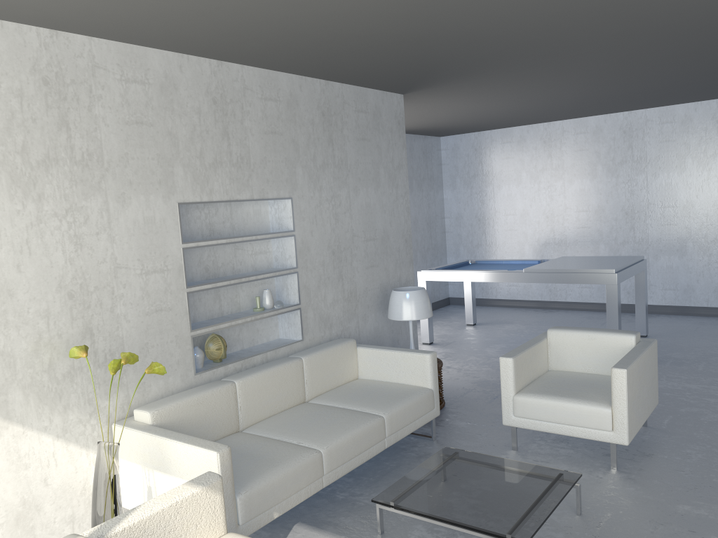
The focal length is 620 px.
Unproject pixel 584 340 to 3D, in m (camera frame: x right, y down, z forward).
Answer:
(1.49, 0.47, 4.11)

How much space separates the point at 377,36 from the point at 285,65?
78 centimetres

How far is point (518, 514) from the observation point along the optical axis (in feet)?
8.97

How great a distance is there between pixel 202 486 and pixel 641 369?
105 inches

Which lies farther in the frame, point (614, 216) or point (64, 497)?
point (614, 216)

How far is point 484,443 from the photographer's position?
4.04m

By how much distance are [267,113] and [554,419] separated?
2.59 m

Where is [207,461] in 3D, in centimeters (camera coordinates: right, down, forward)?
(-65, 83, 268)

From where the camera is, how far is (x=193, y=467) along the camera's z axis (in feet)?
9.01

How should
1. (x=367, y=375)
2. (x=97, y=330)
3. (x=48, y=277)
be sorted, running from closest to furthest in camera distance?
(x=48, y=277) < (x=97, y=330) < (x=367, y=375)

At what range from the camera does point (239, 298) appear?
13.5 ft

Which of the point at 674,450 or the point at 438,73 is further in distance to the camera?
the point at 438,73

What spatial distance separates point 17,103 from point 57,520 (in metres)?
1.93

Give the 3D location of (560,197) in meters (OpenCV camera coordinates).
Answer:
(2.66, -0.94, 8.20)

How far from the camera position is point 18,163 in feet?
9.10

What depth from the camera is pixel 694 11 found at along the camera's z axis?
3.34m

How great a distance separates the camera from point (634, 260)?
6.20 metres

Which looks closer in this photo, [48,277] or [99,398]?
[48,277]

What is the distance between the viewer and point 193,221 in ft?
12.5

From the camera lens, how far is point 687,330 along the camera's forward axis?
6.72m

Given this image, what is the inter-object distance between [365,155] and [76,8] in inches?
101

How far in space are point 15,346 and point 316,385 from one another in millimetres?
1838

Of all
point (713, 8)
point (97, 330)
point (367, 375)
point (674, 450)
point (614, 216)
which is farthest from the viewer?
point (614, 216)
